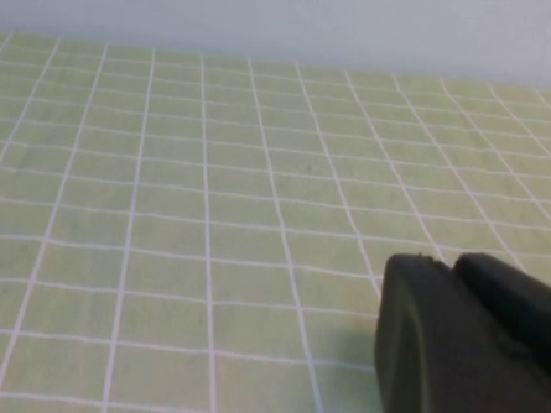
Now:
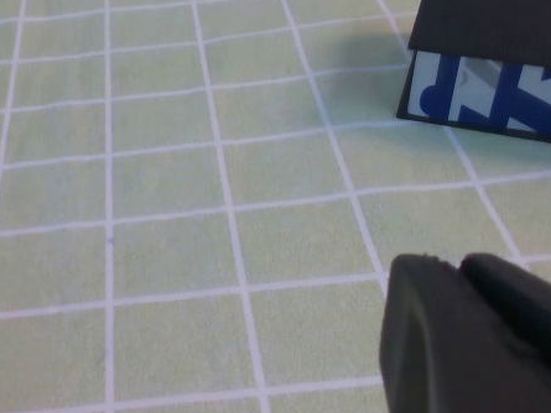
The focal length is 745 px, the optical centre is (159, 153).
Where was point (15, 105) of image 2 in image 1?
[23, 328]
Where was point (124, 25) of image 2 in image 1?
[140, 268]
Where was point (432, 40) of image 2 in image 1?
hidden
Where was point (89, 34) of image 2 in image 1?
[106, 269]
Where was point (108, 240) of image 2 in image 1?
out of view
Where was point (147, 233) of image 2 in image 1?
out of view
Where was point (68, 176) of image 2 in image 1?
out of view
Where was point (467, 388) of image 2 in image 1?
on the gripper
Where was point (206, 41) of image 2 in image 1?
[215, 302]
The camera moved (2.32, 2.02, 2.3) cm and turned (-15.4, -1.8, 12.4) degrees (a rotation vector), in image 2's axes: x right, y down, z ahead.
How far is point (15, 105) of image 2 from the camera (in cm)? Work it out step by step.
In image 1: (23, 328)
Lens distortion: small
With the camera's turn undone = (23, 328) rotated by (15.4, 1.8, -12.4) degrees = (69, 147)
Parallax in x = 69 - 15 = 54 px
Pixels from centre = 69 - 159 = -90 px
Depth = (focal length * move right - pixels from centre * move ahead) / parallax = (745 * 2.32 - (-90) * 2.3) / 54 = (1728.4 - (-207)) / 54 = 1935.4 / 54 = 35.8 cm
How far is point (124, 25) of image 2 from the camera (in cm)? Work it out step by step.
In image 1: (140, 268)
Lens distortion: small
With the camera's turn undone = (140, 268) rotated by (15.4, 1.8, -12.4) degrees = (167, 67)
Parallax in x = 167 - 124 = 43 px
Pixels from centre = 167 - 159 = 8 px
Depth = (focal length * move right - pixels from centre * move ahead) / parallax = (745 * 2.32 - 8 * 2.3) / 43 = (1728.4 - 18.4) / 43 = 1710 / 43 = 39.8 cm
